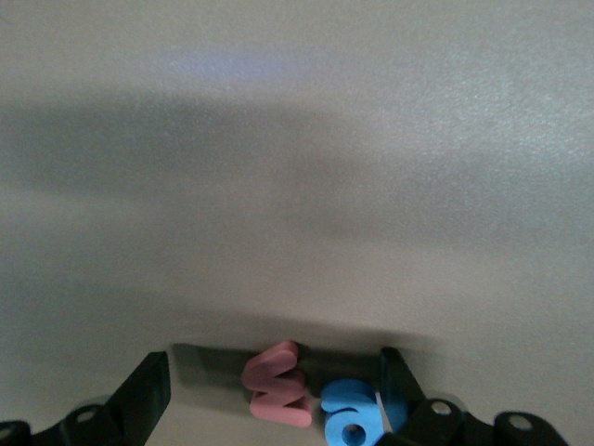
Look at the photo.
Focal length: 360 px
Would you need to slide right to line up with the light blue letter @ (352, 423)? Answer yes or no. yes
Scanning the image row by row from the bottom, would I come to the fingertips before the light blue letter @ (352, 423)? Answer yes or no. No.
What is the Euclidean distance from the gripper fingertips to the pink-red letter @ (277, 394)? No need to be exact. About 0.02 m straight-line.
